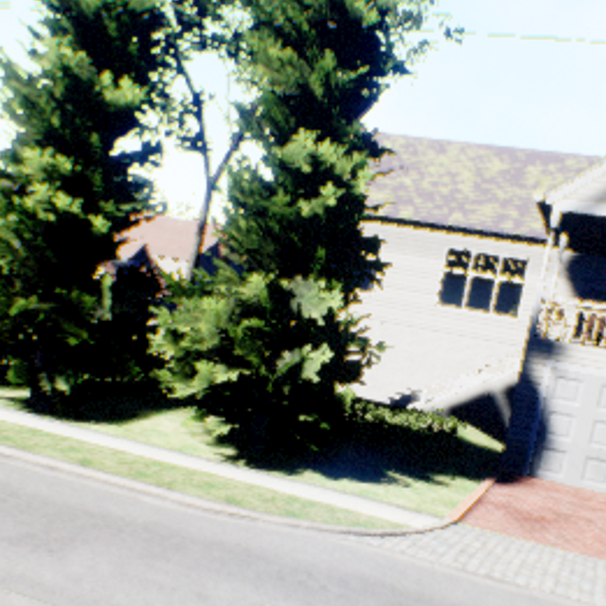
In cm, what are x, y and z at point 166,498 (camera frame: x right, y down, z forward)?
(-198, 293, 1096)

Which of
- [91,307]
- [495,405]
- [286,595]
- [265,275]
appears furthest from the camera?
[495,405]

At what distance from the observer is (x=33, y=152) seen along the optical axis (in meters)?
16.8

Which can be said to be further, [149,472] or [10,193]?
[10,193]

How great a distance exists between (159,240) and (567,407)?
5966 centimetres

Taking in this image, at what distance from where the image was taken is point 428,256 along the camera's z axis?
24.9m

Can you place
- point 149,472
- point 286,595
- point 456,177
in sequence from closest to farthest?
point 286,595 < point 149,472 < point 456,177

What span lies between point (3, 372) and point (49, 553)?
14.6 meters

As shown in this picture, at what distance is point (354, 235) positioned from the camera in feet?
50.8

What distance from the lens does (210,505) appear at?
10693 millimetres

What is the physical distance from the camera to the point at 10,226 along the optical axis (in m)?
17.9

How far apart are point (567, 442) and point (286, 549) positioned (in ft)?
35.9

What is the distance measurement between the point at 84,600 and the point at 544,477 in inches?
550

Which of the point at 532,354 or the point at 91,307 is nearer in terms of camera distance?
the point at 91,307

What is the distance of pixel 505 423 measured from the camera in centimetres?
2308

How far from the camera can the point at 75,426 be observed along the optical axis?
15.8 m

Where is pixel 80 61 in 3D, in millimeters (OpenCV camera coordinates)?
(-4629, -4982, 17796)

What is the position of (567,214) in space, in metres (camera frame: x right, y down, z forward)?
(6.80, -2.16, 18.78)

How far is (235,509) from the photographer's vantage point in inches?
417

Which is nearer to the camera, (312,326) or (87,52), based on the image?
(312,326)

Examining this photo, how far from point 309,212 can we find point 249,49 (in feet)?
75.8

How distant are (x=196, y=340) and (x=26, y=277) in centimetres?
518

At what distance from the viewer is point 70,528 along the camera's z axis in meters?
8.67
